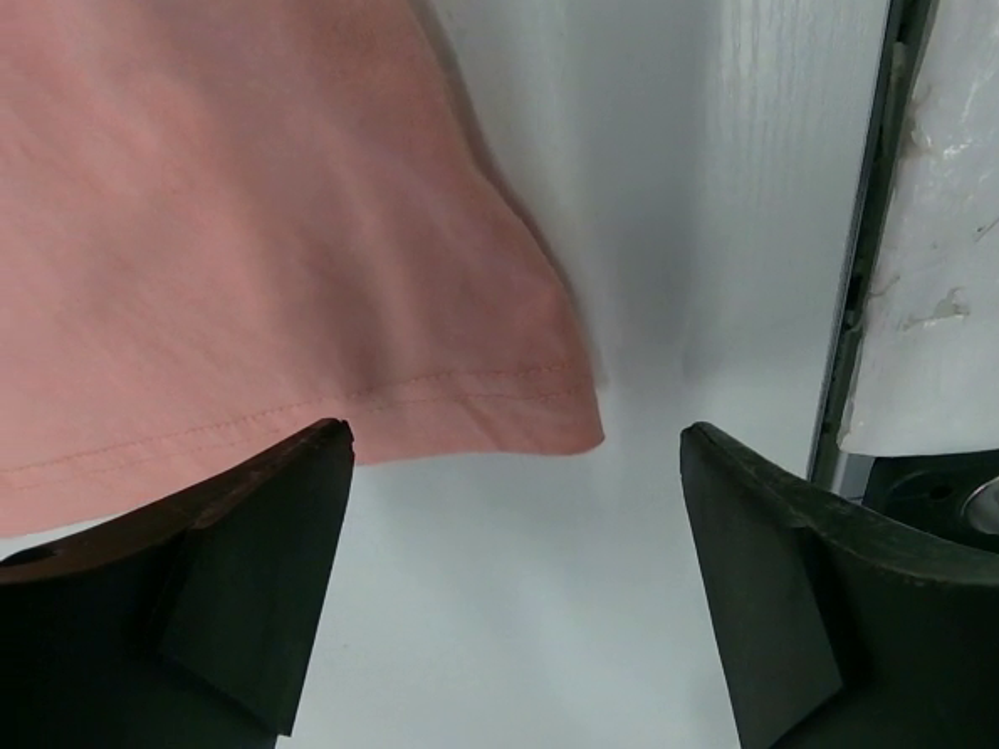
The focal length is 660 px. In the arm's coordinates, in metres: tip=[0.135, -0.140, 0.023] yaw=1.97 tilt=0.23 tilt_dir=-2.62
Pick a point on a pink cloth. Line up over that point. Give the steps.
Pink cloth: at (259, 240)
Spot straight below the gripper: (519, 386)
Error right in the image ≈ -0.053 m
Error up in the image ≈ 0.041 m
Image right, in the arm's axes = (cos(yaw), sin(yaw)) = (cos(1.97), sin(1.97)) = (-0.389, 0.921)
Image up, in the arm's axes = (-sin(yaw), cos(yaw)) = (-0.921, -0.389)
Move = error right × image right + error up × image up = -0.053 × (-0.389, 0.921) + 0.041 × (-0.921, -0.389) = (-0.017, -0.065) m
New position = tip + move = (0.135, -0.140) + (-0.017, -0.065) = (0.118, -0.205) m
Distance to move = √((-0.017)² + (-0.065)²) = 0.067 m
Lined up before the move (within 0.02 m)? 0.067 ≥ 0.02, so no
